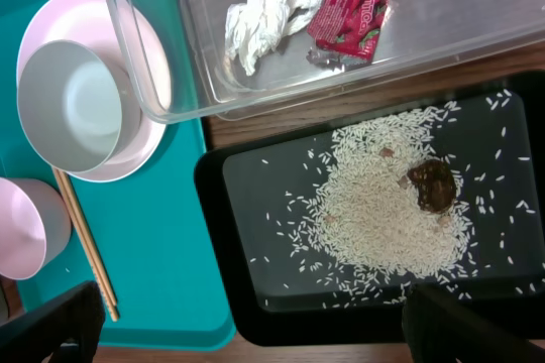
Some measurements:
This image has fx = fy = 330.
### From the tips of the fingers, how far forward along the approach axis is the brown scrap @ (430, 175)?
6.2 in

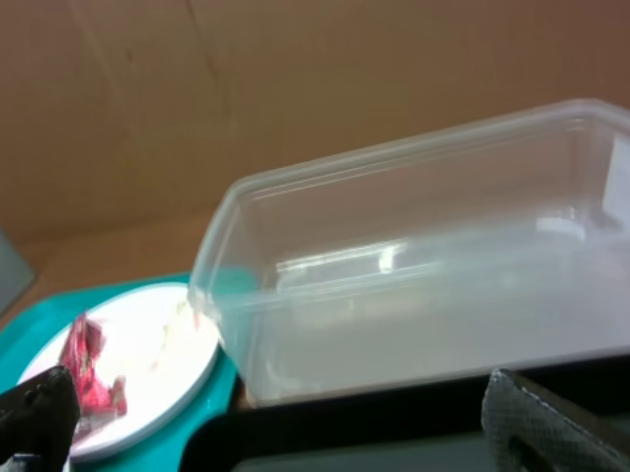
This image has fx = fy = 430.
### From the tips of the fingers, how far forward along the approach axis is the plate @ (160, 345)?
9.3 in

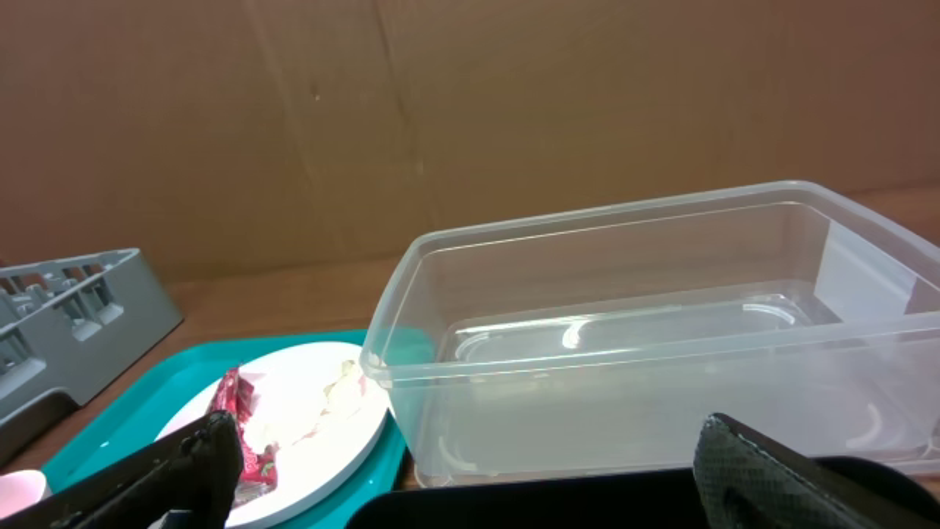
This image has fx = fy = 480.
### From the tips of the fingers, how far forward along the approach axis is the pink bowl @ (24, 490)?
5.8 in

